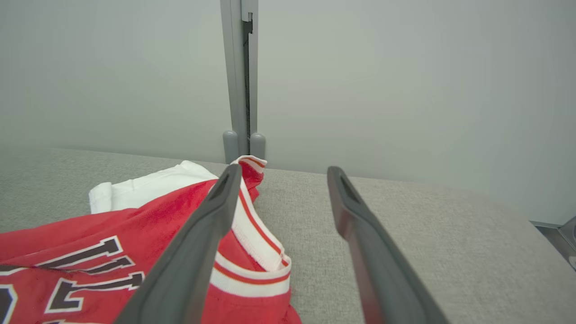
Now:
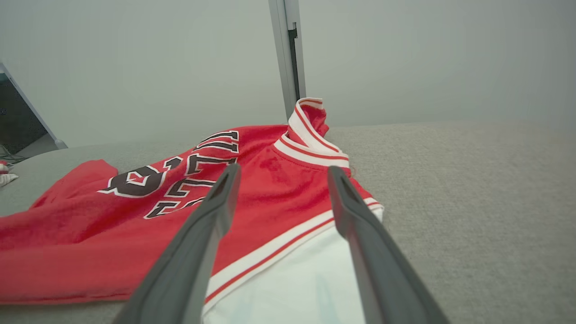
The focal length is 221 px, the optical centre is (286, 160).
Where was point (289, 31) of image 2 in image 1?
[243, 22]
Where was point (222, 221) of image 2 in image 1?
on the gripper
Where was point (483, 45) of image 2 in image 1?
[455, 88]
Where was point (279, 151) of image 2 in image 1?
hidden
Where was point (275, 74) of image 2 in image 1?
[221, 71]
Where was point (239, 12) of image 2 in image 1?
out of view
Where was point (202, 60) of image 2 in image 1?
[124, 34]
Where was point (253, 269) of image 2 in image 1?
out of view
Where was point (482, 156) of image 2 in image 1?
[436, 274]
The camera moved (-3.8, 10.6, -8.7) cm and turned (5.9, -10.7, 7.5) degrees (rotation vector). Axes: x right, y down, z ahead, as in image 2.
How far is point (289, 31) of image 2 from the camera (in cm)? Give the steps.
Same point in image 1: (243, 22)
Lens distortion: small
Without the rotation = (243, 22) rotated by (-5.9, 10.7, -7.5) degrees = (271, 58)
Parallax in y = 58 - 31 = 27 px
Pixels from centre = 58 - 160 = -102 px
Depth = (focal length * move down - pixels from centre * move ahead) / parallax = (221 * 10.6 - (-102) * (-8.7)) / 27 = (2342.6 - 887.4) / 27 = 1455.2 / 27 = 53.9 cm
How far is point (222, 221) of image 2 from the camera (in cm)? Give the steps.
Same point in image 1: it moves with the camera, so can't triangulate
Depth by eye ~ 8.3 cm
